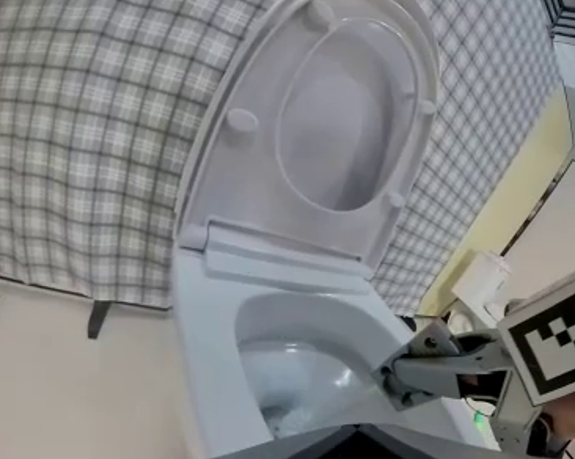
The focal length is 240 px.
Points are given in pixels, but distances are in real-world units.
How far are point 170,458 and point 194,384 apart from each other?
1.551 feet

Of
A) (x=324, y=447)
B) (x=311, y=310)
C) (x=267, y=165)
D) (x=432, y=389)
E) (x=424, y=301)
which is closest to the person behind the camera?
(x=324, y=447)

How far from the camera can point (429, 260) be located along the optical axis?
1.049 metres

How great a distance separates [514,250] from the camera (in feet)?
4.215

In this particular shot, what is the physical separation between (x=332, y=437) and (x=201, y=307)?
0.213 m

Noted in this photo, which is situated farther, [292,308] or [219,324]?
[292,308]

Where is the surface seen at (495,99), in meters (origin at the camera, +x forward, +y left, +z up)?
(0.718, -0.764, 0.586)

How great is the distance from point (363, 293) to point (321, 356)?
0.495ft

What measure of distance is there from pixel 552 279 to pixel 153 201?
215.9 cm

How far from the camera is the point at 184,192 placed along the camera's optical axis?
1.050 feet

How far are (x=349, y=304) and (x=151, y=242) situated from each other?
1.770 feet

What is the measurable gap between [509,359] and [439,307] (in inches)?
62.18

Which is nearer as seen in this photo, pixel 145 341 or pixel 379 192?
pixel 379 192

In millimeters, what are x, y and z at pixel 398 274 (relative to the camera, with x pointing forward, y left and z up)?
(1012, -512, -193)

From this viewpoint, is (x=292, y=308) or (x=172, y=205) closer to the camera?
(x=292, y=308)

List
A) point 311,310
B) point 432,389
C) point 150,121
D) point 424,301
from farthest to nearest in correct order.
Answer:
1. point 424,301
2. point 150,121
3. point 311,310
4. point 432,389

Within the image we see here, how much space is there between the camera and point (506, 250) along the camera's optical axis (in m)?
1.319

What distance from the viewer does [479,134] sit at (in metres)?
0.778

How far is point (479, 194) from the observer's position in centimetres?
94.2

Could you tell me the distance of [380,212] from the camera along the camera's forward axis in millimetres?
449

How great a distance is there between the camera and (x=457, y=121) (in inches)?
28.57

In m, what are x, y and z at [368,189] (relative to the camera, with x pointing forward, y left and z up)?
(0.466, -0.157, 0.085)

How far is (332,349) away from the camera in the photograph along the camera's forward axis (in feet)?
1.338
